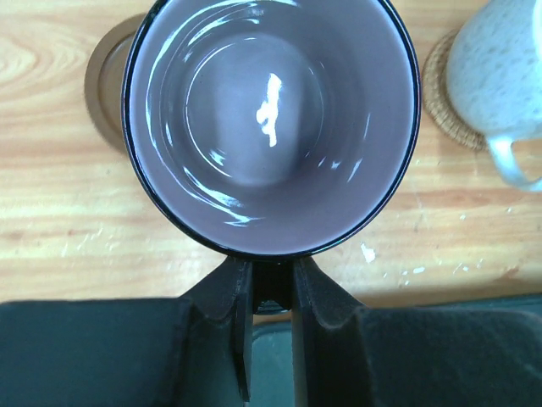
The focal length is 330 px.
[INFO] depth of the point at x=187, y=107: 11.8 centimetres
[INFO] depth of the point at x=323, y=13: 10.9 centimetres
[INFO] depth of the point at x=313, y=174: 12.8 centimetres
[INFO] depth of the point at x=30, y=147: 23.3 centimetres
